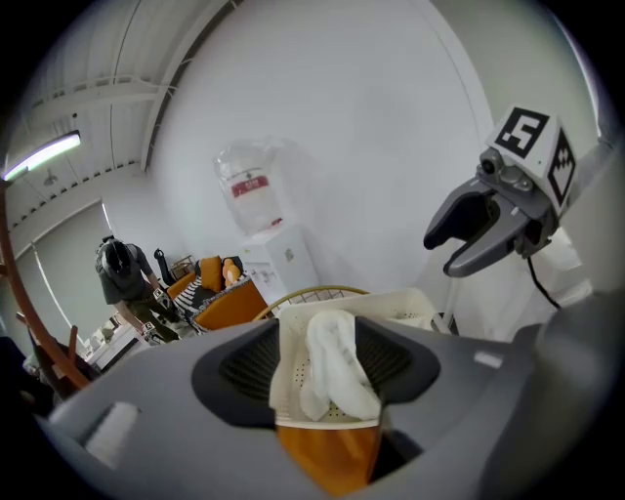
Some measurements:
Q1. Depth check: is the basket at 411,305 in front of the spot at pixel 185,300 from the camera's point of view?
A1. yep

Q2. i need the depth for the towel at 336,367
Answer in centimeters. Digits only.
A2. 23.3

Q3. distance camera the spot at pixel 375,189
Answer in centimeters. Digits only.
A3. 59.6

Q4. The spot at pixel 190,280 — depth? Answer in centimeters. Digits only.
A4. 197.7

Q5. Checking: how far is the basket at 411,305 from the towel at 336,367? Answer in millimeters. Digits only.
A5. 227

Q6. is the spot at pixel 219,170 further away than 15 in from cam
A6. yep

